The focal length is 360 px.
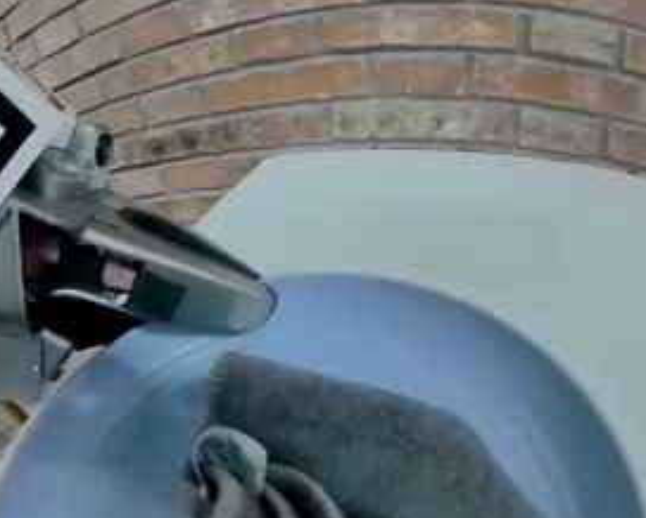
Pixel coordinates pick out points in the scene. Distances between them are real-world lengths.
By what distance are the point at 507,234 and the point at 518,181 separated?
0.439ft

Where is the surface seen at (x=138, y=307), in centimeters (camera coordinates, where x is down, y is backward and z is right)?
(1.8, -14.9, -8.2)

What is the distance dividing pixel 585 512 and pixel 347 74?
0.52 metres

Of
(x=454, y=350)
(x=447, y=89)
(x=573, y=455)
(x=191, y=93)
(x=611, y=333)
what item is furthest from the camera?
(x=191, y=93)

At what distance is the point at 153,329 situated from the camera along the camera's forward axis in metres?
0.18

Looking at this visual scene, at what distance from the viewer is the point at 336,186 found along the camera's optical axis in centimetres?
43.2

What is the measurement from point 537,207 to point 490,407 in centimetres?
28.5

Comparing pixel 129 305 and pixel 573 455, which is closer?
pixel 573 455

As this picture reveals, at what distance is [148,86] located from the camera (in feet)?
1.79

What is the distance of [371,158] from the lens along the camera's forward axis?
502 mm

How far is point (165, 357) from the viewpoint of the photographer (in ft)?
0.58

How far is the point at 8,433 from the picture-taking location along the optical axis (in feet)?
3.60

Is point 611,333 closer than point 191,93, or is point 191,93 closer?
point 611,333

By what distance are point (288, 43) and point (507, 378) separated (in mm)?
490

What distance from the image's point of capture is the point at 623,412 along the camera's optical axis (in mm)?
157

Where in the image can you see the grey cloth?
[393,462]

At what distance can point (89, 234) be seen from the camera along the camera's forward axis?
5.06 inches

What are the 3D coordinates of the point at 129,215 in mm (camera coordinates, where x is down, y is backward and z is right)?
(-25, -169, -93)
